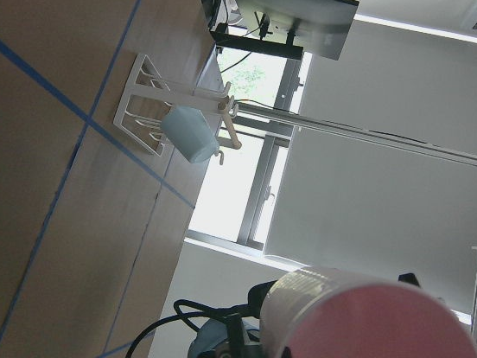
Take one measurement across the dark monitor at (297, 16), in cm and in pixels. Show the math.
Actual size: about 31.2 cm
Edges: (236, 1), (348, 30)
Apparent size = sqrt((348 - 236)^2 + (30 - 1)^2) = 116 px
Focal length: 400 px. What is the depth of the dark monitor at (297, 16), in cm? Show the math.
Depth = focal length * actual size / apparent size = 400 * 31.2 / 116 = 107.6 cm
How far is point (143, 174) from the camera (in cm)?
84.1
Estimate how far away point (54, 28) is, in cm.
46.7
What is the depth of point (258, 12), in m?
1.123
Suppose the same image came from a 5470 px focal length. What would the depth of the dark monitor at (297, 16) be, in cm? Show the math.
Depth = focal length * actual size / apparent size = 5470 * 31.2 / 116 = 1471.2 cm
